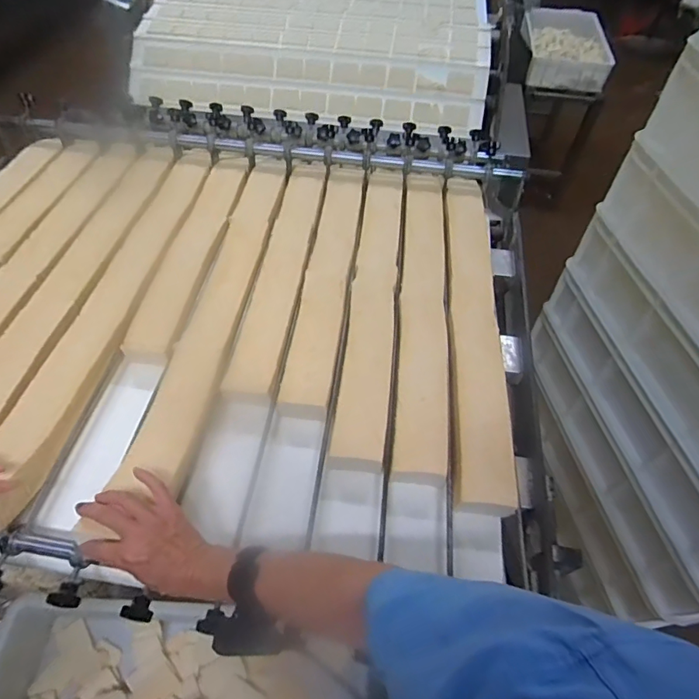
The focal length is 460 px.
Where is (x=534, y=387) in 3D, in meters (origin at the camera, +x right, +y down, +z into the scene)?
(0.467, 0.097, 1.155)

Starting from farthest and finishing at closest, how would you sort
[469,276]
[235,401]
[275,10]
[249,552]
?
1. [275,10]
2. [469,276]
3. [235,401]
4. [249,552]

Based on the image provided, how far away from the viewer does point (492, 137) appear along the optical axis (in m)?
1.487

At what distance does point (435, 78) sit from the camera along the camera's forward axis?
141.4 cm

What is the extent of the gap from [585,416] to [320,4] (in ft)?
5.335

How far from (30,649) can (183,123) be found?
4.026ft

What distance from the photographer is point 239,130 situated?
1.217m

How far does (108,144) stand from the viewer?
3.518 feet

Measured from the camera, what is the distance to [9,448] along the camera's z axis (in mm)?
629

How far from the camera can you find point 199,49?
1.466 metres

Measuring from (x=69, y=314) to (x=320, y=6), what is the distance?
1.464m

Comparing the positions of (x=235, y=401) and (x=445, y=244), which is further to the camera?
(x=445, y=244)

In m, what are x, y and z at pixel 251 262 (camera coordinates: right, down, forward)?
(-0.186, -0.166, 0.870)

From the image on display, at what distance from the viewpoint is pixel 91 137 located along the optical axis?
1072mm

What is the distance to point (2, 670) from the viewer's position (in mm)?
821

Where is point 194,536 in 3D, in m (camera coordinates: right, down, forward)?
(-0.187, 0.227, 0.554)

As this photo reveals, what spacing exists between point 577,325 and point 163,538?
878mm

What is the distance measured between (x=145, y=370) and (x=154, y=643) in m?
0.570

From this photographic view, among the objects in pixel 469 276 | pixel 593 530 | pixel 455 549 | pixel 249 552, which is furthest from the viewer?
pixel 593 530

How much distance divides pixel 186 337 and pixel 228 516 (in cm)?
29.8

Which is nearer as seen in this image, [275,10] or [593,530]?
[593,530]

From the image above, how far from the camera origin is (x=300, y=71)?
4.731 ft

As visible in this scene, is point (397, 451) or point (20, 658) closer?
point (397, 451)
